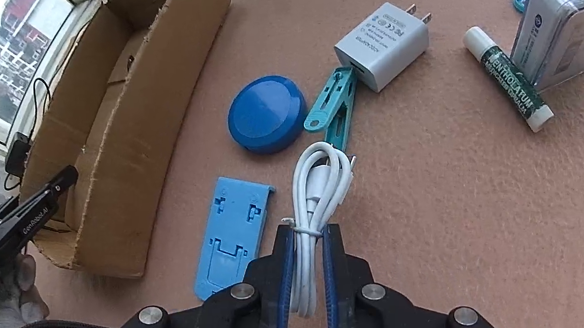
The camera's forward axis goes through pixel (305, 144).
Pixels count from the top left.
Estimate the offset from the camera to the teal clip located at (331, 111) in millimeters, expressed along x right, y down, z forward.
12, -22, 149

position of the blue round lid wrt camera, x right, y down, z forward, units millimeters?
-24, -25, 176

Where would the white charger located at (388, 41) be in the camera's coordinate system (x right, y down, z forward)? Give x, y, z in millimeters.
45, -63, 154

